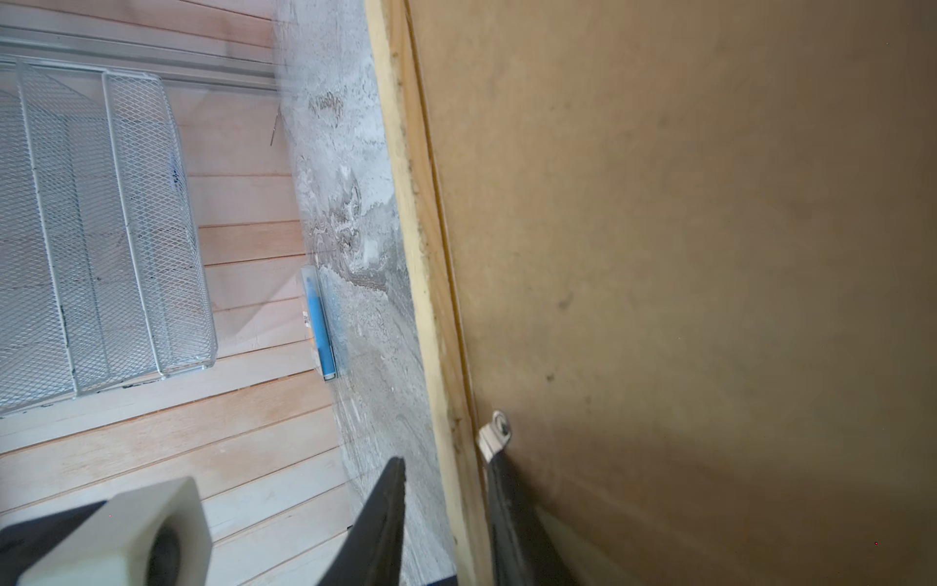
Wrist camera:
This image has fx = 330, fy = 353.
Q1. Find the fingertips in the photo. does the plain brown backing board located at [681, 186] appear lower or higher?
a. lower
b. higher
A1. b

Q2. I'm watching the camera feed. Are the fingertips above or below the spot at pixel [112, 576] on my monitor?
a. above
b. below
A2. a

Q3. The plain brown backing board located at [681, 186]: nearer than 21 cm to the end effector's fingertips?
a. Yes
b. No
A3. a

